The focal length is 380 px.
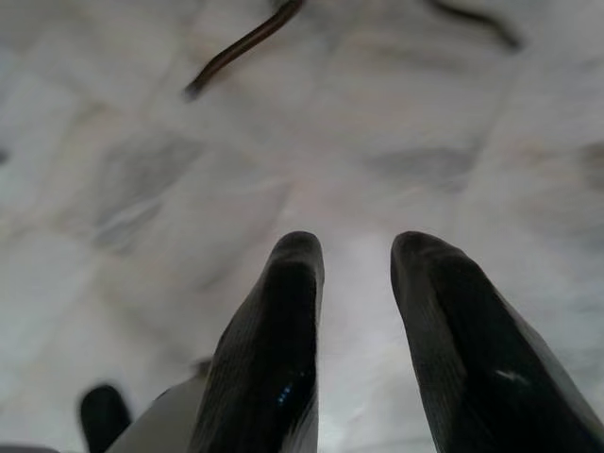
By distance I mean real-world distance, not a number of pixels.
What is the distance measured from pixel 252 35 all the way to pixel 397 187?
0.39 m

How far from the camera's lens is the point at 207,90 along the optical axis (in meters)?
0.80

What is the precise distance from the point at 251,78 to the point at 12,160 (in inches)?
20.58

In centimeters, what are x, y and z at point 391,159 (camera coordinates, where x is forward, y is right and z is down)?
(76.4, 17.8, -12.5)

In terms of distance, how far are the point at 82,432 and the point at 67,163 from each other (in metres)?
0.51

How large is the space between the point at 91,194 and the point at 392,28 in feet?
2.35

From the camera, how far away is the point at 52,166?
2.560ft

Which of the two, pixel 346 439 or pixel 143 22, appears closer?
pixel 346 439

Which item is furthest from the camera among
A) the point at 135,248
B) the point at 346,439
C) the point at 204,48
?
the point at 204,48

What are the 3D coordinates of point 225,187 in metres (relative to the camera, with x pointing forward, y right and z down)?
(0.745, -0.150, -0.069)

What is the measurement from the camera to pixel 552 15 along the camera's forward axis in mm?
811

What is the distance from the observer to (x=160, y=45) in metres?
0.82

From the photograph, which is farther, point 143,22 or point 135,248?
point 143,22

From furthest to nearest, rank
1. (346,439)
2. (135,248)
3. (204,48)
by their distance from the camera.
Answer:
(204,48) > (135,248) > (346,439)

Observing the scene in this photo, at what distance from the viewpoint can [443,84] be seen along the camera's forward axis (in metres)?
0.80

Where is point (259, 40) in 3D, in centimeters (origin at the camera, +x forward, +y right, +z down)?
(67.1, -7.6, -32.1)

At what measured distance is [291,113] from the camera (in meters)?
0.79

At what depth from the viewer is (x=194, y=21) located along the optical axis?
2.736ft

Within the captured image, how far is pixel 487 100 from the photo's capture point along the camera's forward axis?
0.79 m

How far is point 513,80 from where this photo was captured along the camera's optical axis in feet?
2.59

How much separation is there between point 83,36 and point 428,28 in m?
0.75

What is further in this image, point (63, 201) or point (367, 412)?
point (63, 201)

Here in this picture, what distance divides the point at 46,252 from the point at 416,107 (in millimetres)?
786
